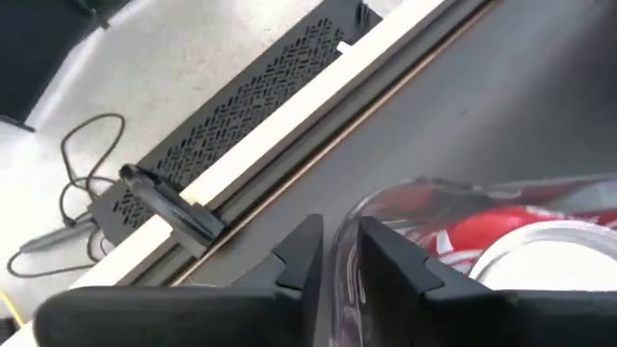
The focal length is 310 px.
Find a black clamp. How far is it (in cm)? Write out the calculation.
Position in the image: (198, 226)
Edge pixels: (123, 167), (213, 242)
Apparent size = sqrt((213 - 123)**2 + (242 - 167)**2) = 117 px
Real size ~ 7.4 cm
Depth = focal length * real size / apparent size = 310 * 7.4 / 117 = 19.6 cm
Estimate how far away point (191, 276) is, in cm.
20.9
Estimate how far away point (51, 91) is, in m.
1.272
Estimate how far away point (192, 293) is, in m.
0.036
